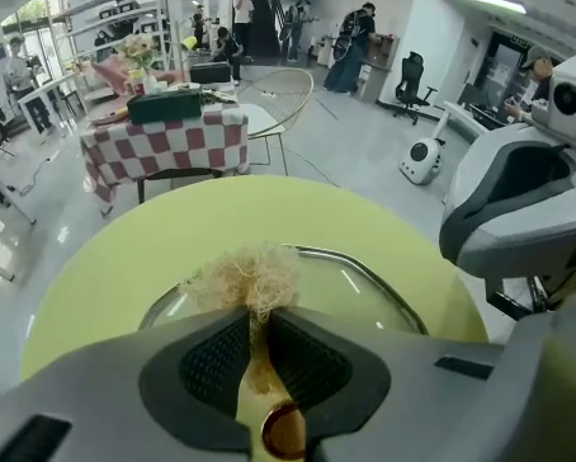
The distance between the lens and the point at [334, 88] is 3.29 metres.
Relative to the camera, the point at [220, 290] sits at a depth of 0.11 metres.
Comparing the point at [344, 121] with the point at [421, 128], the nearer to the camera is the point at [344, 121].
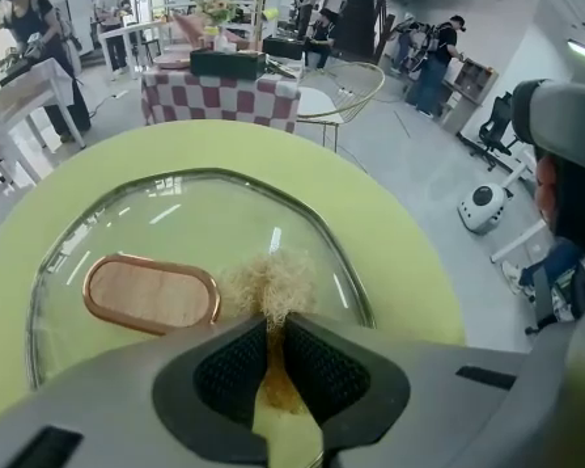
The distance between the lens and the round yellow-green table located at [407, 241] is 0.23 metres.
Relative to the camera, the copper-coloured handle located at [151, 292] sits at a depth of 0.08 metres.
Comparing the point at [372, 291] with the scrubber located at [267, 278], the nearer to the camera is the scrubber located at [267, 278].
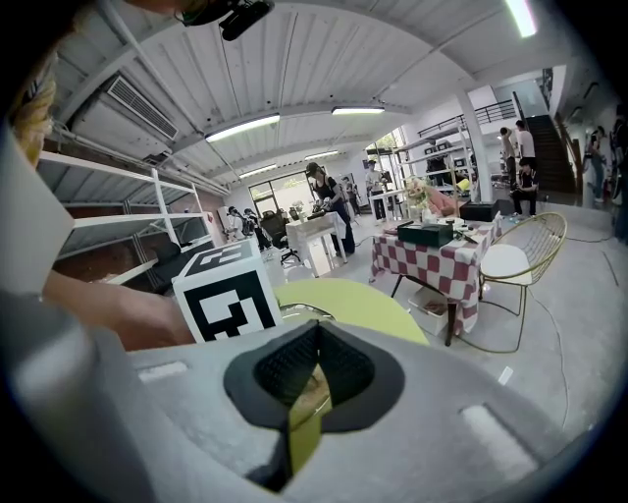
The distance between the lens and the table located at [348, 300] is 0.37 metres.
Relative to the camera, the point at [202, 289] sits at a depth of 0.08 metres.
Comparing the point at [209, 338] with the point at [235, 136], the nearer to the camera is the point at [209, 338].
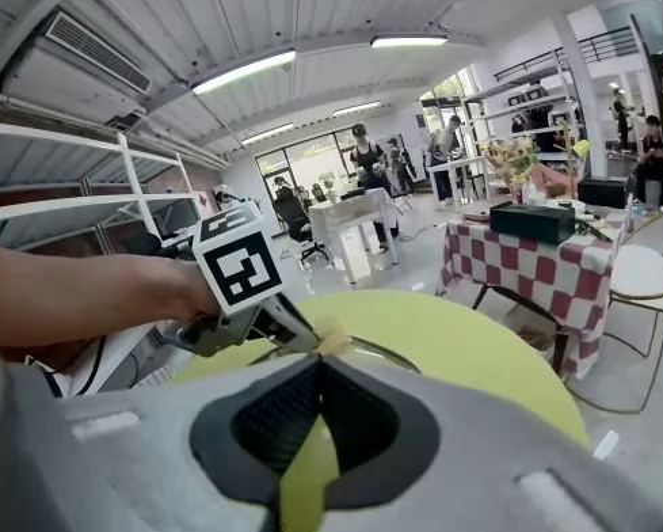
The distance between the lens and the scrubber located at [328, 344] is 0.27 metres.
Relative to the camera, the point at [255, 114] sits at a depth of 3.37 metres.
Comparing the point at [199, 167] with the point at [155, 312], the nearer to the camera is the point at [155, 312].
